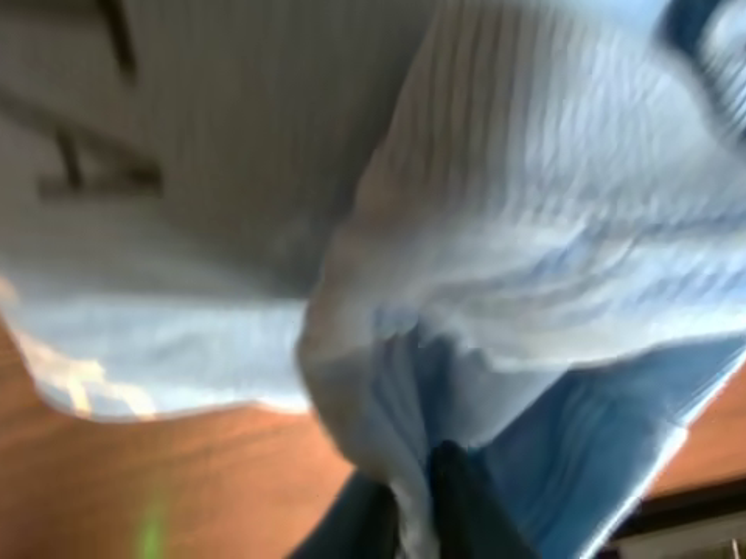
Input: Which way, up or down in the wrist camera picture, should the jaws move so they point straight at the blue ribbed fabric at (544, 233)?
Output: up
